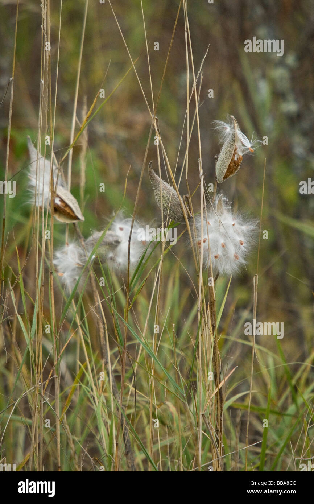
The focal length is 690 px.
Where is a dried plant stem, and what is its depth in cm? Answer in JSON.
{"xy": [108, 365], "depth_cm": 78.7}
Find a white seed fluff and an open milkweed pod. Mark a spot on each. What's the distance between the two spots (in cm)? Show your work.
White seed fluff: at (104, 252), depth ≈ 82.8 cm
Open milkweed pod: at (43, 189), depth ≈ 81.0 cm
Offset in the image plane ≈ 10.2 cm
Depth offset = 82.8 − 81.0 = 1.8 cm
Distance = √(offset in the image plane² + depth offset²) = √(10.2² + 1.8²) = 10.4 cm
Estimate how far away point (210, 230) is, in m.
0.79
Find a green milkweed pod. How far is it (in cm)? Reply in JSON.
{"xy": [231, 148], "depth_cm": 73.5}
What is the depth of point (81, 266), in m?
0.83
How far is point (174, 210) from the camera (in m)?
0.75
